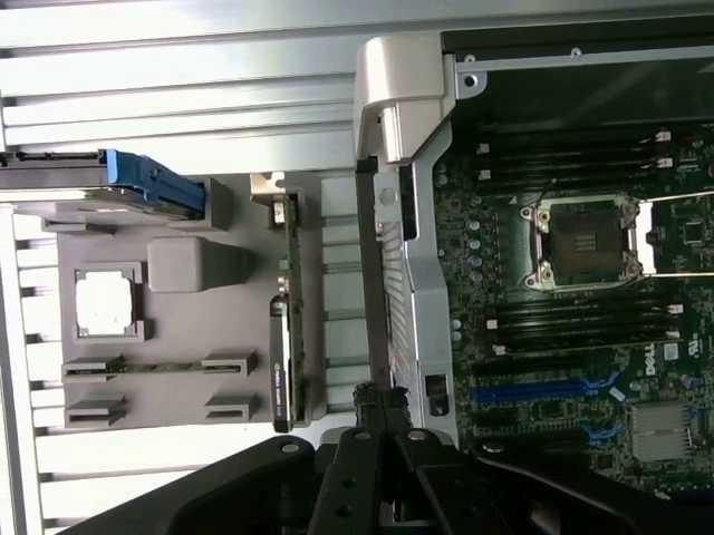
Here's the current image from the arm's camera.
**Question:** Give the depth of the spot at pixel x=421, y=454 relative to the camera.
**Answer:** About 0.101 m.

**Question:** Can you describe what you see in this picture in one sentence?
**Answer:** A black gripper is over an open Dell computer with an empty-looking processor socket, next to a grey holder carrying several computer parts on a ridged metal surface.

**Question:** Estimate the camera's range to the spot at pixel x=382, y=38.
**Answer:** About 0.201 m.

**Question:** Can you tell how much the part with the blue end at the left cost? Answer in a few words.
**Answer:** No, its price isn't visible.

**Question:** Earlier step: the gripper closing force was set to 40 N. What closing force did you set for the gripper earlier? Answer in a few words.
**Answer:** 40 N

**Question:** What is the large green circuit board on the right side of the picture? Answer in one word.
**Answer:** Motherboard

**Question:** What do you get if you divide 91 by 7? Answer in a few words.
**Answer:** It's 13.

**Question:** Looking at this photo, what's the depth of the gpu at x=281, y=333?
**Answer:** About 0.290 m.

